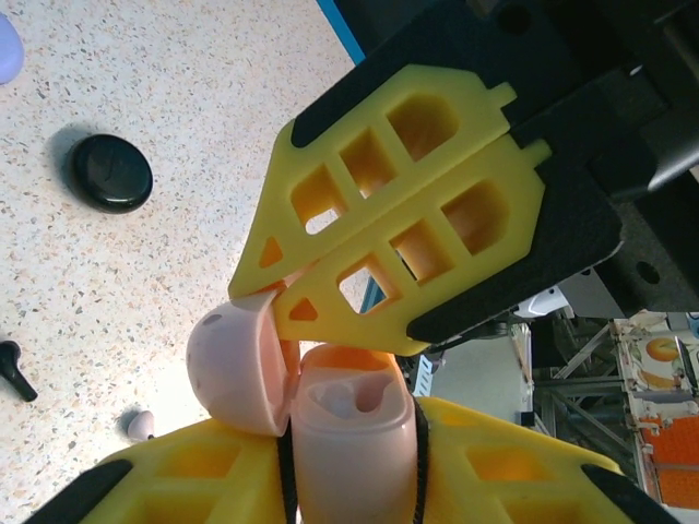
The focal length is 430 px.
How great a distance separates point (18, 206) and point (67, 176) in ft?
0.109

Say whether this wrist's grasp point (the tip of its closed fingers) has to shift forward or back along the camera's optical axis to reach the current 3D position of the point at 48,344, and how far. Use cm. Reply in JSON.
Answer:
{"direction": "forward", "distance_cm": 12.9}

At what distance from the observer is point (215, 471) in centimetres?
6.9

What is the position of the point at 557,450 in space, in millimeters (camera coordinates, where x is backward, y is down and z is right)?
(-68, 31, 34)

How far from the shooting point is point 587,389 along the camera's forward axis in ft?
10.843

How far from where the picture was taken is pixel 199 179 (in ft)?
1.073

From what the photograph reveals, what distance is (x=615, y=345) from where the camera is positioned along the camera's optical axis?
325.7 centimetres

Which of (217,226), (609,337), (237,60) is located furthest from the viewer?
(609,337)

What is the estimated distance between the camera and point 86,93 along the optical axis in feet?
0.882

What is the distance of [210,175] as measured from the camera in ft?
1.105

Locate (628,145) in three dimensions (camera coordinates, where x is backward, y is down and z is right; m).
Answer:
(-0.066, -0.018, 0.044)

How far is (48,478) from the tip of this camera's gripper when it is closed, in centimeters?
20.5

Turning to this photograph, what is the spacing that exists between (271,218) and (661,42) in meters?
0.071

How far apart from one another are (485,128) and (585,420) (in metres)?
3.939

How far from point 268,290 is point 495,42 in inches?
2.38

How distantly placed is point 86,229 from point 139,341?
74 mm

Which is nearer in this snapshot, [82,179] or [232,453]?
[232,453]

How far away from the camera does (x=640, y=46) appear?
0.066 m

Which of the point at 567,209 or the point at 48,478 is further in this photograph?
the point at 48,478

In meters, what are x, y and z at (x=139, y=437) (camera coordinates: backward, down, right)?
(-0.244, 0.102, -0.122)

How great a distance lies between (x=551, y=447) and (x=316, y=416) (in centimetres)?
3.9

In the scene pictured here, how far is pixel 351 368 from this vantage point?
85 millimetres

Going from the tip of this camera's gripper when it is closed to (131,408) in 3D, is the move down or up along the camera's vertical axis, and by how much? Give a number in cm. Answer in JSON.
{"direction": "down", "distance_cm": 5.3}

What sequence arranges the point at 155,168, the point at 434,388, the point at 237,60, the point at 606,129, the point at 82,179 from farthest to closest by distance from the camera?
the point at 434,388 > the point at 237,60 > the point at 155,168 > the point at 82,179 > the point at 606,129

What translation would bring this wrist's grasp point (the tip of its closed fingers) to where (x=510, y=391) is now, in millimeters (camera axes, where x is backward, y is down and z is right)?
(-740, 222, 316)

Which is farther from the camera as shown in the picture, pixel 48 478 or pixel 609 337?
pixel 609 337

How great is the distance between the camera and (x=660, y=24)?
0.218 ft
